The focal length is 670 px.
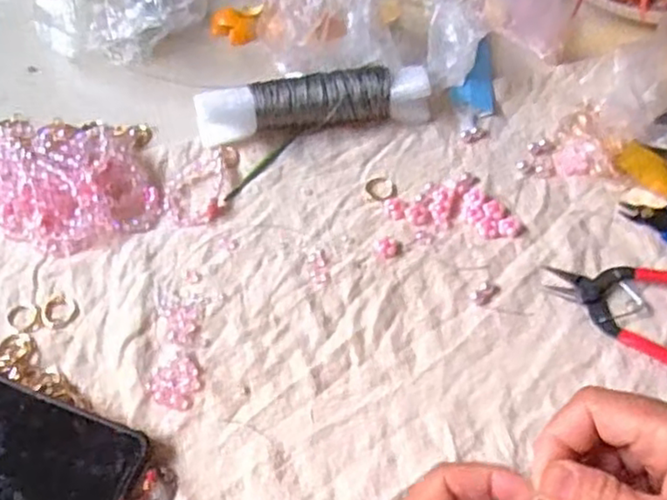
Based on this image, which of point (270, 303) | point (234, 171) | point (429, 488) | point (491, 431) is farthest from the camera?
point (234, 171)

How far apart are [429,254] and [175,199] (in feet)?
0.642

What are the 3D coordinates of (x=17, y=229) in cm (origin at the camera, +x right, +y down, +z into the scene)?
(-23.3, -1.5, 49.3)

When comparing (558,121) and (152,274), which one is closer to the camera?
(152,274)

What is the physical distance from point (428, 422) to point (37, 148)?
350 millimetres

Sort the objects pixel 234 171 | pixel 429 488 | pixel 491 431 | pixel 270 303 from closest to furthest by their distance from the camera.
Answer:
pixel 429 488 < pixel 491 431 < pixel 270 303 < pixel 234 171

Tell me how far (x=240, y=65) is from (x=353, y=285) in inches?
13.05

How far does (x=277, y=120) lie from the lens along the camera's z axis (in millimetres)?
505

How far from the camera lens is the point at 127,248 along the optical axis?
1.581 feet

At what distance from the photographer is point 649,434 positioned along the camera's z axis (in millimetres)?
268

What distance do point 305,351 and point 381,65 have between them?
247 mm

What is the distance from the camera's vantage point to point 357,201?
493 mm

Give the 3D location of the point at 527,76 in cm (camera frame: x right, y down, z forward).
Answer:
(16.1, -14.4, 55.4)

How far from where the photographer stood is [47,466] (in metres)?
0.384

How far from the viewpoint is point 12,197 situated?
1.616 ft

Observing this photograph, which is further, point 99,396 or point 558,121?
point 558,121

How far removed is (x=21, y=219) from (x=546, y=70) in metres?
0.431

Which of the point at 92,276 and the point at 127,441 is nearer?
the point at 127,441

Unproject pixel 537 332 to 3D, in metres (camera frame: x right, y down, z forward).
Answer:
(0.130, 0.053, 0.426)

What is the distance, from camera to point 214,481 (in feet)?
1.274

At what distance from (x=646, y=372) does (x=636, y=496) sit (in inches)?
6.04

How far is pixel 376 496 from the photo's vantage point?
377 mm

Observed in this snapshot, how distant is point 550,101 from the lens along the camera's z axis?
1.761 feet
